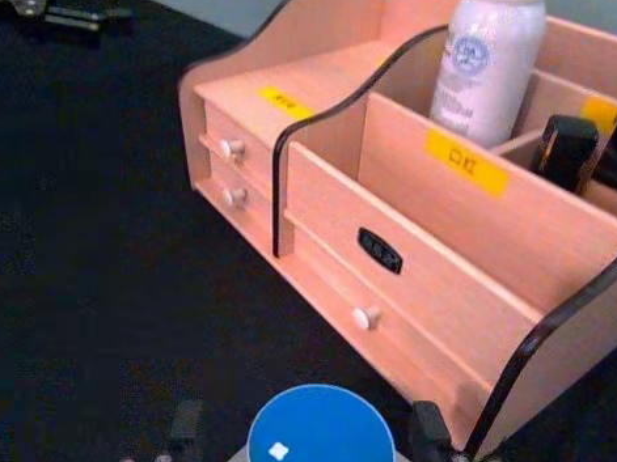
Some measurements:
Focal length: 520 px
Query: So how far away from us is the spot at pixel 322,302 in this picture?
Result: ~30.8cm.
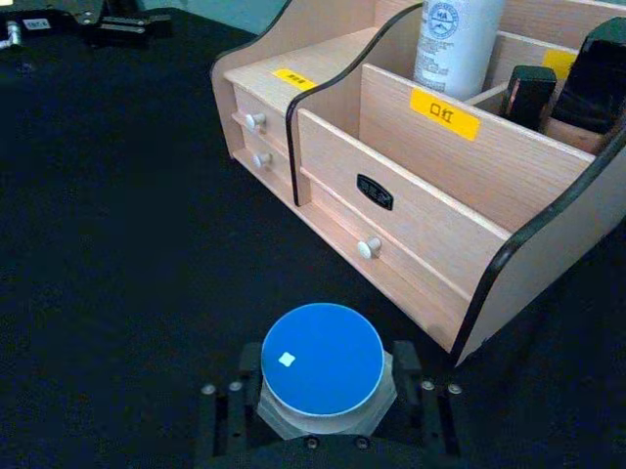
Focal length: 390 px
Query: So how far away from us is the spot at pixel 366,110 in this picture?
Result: ~28.5cm.
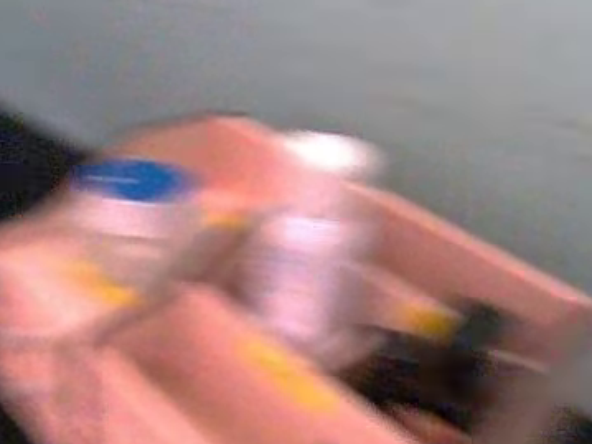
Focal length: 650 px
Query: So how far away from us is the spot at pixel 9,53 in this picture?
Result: ~74.1cm.
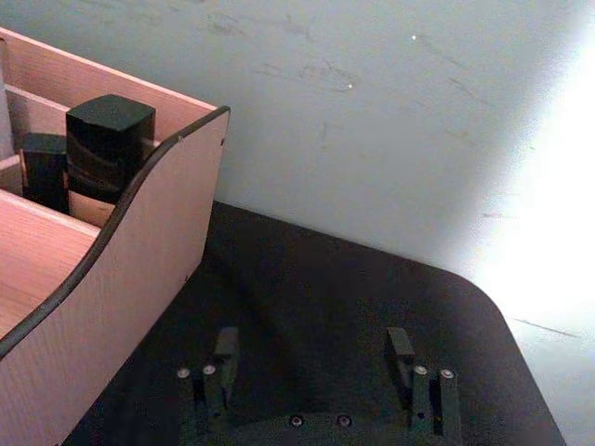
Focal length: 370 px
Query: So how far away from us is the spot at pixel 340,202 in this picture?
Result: ~38.6cm.
